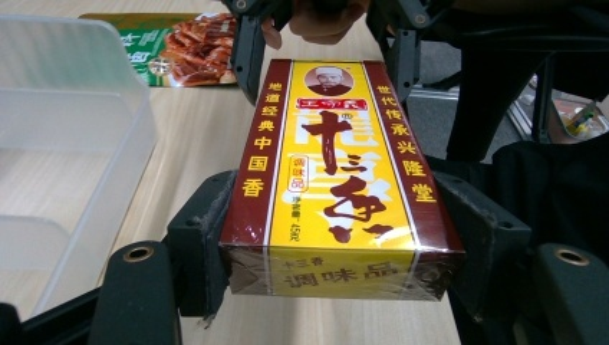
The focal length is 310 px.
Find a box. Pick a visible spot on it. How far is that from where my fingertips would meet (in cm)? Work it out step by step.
Where the fingertips would meet: pixel (331, 193), depth ≈ 11.4 cm
Box: pixel (339, 232), depth ≈ 7.5 cm
Ahead = object depth − fingertip depth = 7.5 − 11.4 = -3.9 cm
Right of the fingertips ≈ -0.1 cm
Down from the fingertips ≈ 0.7 cm
Total distance = √(ahead² + right² + down²) = √((-3.9)² + (-0.1)² + 0.7²) = 4.0 cm
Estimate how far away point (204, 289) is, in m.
0.069
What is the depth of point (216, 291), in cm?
7.2
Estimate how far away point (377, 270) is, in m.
0.076
